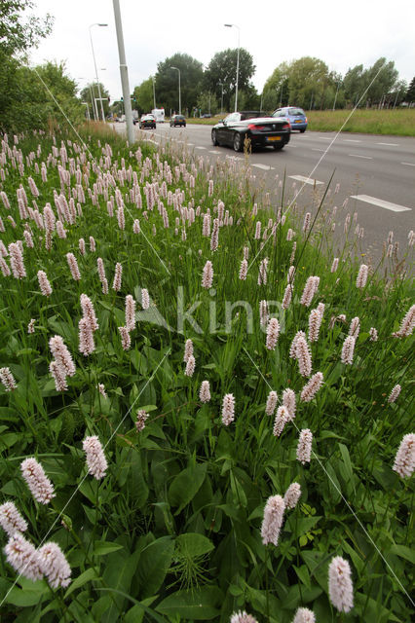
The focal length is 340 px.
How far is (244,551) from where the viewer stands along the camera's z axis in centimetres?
111

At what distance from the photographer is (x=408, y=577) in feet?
3.50

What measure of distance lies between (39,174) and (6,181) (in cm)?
60

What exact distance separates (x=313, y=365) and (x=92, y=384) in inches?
45.8

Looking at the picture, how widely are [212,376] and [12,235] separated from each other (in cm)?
251

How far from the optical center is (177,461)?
147cm

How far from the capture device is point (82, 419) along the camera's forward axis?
1514 millimetres

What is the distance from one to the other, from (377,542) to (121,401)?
118 centimetres

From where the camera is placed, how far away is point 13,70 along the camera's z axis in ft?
26.2

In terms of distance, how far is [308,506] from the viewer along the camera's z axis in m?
1.23

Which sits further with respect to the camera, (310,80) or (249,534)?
(310,80)

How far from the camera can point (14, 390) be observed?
1.44m

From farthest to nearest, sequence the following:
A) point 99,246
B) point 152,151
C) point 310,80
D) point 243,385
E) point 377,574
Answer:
point 310,80
point 152,151
point 99,246
point 243,385
point 377,574

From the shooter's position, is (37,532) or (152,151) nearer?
(37,532)

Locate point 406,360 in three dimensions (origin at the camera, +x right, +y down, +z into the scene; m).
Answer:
(0.95, 0.23, 1.63)

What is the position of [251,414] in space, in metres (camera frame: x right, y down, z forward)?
(0.19, 0.44, 1.46)

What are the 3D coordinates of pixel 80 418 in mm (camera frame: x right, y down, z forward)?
(-574, 482, 1541)

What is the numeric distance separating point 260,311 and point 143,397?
27.4 inches

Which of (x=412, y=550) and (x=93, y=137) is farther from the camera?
(x=93, y=137)

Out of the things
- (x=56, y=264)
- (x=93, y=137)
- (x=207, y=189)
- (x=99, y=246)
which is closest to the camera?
(x=56, y=264)

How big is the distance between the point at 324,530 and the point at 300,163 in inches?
463

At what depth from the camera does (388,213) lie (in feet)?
20.1

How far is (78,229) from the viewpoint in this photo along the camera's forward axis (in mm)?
3389
